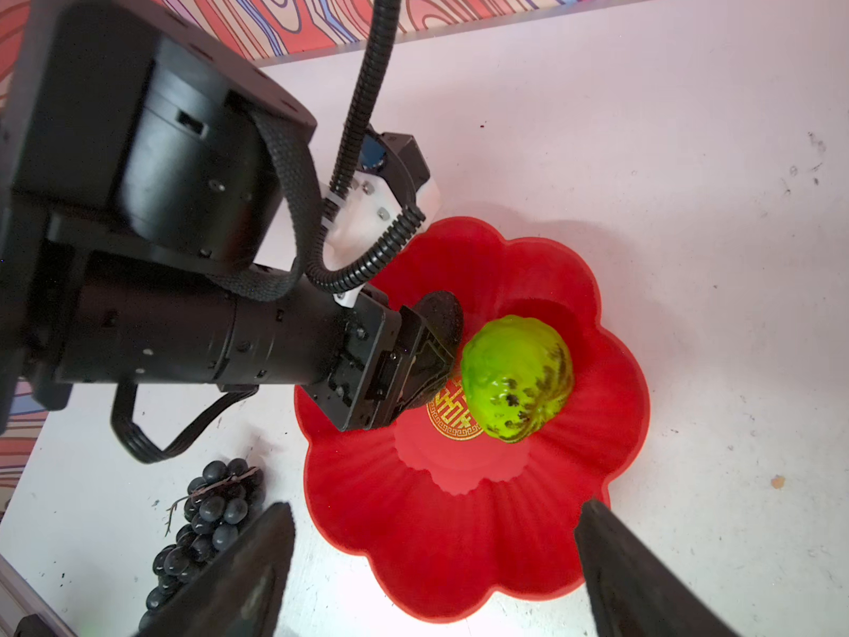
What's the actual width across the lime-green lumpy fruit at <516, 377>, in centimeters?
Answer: Around 7.3 centimeters
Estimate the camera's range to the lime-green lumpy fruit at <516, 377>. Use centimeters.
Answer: Around 21.4 centimeters
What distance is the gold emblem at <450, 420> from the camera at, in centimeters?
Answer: Around 29.3 centimeters
